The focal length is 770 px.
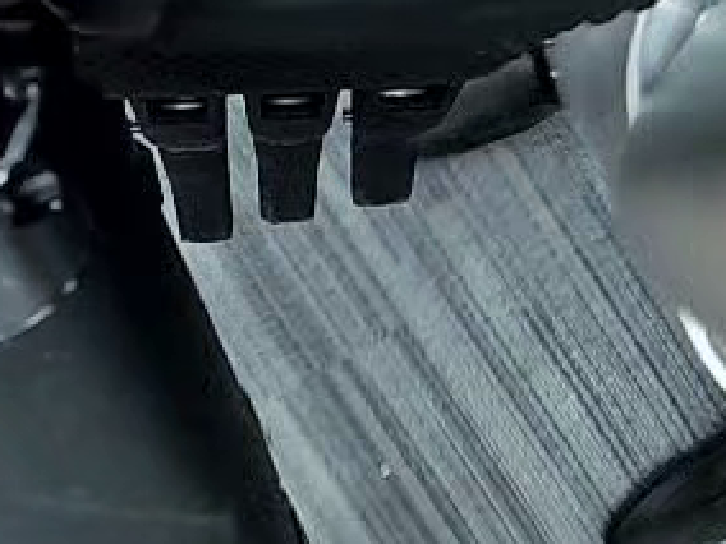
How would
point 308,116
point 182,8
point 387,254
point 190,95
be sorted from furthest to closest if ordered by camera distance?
1. point 387,254
2. point 308,116
3. point 190,95
4. point 182,8

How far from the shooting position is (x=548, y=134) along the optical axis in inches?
22.43

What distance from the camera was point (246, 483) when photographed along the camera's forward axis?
75mm

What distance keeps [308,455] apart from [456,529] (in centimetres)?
12.9

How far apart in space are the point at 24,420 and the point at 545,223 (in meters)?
0.548

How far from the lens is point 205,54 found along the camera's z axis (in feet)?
0.204

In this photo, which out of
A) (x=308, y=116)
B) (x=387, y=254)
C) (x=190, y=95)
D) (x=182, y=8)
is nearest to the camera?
(x=182, y=8)

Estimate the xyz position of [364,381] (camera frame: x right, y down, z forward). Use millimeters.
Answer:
(0, 85, 606)

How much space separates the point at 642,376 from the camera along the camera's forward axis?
0.601m

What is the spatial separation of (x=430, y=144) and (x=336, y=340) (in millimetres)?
161

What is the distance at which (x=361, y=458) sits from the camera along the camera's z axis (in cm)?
61.9

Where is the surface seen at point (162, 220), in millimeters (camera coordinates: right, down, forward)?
(-18, -5, 68)

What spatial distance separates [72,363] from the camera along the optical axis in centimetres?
5.6

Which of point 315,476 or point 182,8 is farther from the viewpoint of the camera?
point 315,476

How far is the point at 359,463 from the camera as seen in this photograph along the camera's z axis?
62.0 centimetres

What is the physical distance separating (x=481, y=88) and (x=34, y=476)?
0.526m

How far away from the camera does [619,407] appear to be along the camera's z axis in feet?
1.991

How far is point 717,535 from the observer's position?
23.84 inches

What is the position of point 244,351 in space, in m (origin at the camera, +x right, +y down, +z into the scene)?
(-0.094, 0.063, 0.605)

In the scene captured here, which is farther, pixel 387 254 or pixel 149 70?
pixel 387 254

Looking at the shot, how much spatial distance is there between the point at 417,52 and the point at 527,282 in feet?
1.756

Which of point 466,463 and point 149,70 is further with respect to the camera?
point 466,463
